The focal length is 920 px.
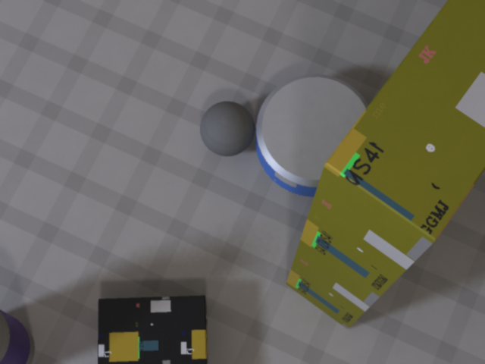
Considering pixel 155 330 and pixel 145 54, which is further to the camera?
pixel 145 54

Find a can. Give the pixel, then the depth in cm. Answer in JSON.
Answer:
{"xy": [305, 129], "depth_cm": 65.0}

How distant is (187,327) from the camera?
61.6 cm

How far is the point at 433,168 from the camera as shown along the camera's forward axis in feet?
1.220

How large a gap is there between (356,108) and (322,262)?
0.169 meters

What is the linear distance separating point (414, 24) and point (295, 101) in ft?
0.419

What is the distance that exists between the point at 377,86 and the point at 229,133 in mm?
128

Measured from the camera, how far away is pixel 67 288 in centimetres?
65.3

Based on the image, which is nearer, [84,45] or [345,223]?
[345,223]

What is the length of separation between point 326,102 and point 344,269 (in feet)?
0.607

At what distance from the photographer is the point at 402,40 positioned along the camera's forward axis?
70.8 cm

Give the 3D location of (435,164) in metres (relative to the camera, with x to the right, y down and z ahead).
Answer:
(0.078, -0.007, 0.372)

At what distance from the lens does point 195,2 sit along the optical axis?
0.715 meters

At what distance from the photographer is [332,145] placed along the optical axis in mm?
647

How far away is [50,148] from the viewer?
26.83 inches

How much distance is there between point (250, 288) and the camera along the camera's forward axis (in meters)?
0.654

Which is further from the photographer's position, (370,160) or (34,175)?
(34,175)

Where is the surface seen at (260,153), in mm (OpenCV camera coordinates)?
(13, -20, 657)
